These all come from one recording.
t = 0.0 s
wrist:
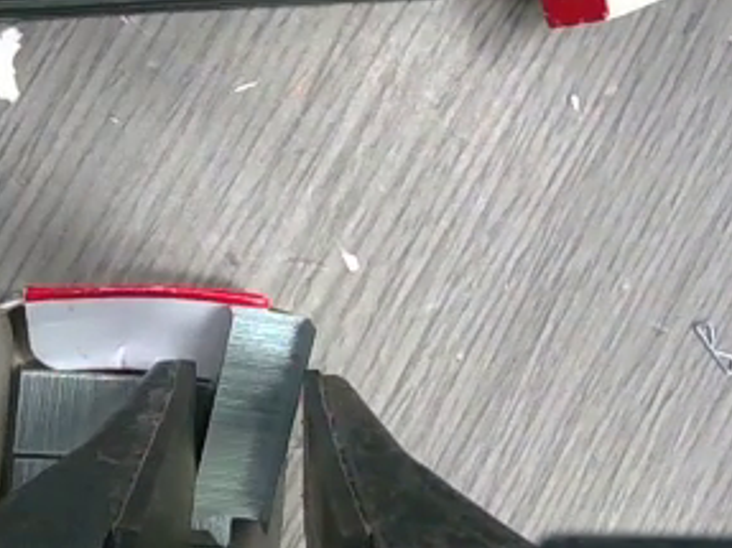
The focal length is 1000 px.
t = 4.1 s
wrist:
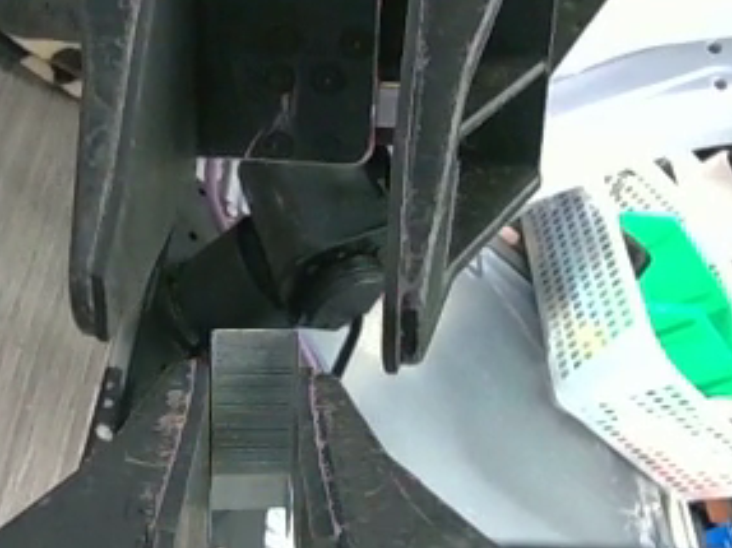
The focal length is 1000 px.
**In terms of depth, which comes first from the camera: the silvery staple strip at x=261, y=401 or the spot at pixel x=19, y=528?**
The spot at pixel x=19, y=528

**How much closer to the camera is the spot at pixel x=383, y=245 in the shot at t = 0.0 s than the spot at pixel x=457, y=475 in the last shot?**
490 mm

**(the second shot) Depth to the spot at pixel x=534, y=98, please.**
About 201 mm

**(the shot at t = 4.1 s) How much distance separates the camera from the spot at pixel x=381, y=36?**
About 201 mm

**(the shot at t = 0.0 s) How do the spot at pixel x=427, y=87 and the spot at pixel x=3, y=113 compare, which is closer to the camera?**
The spot at pixel x=3, y=113

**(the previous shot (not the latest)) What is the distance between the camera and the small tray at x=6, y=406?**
About 143 mm

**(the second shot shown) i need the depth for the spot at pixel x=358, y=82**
About 204 mm

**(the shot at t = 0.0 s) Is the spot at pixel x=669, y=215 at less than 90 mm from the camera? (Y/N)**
N

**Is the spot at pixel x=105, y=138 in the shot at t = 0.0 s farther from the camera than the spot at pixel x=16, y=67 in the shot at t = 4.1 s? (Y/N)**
N

